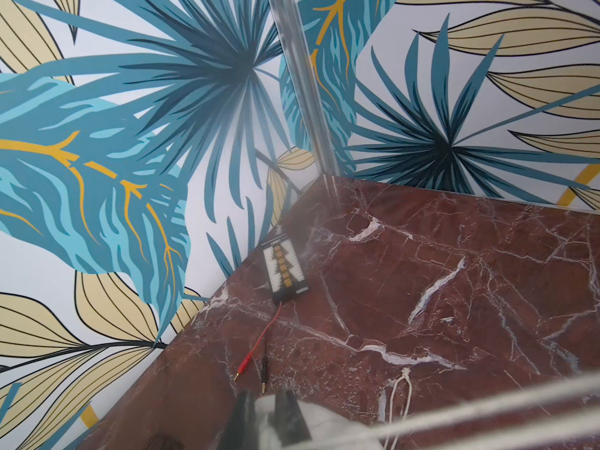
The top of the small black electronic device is 0.02 m above the table.
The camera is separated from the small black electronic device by 0.48 m.
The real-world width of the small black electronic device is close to 0.06 m.
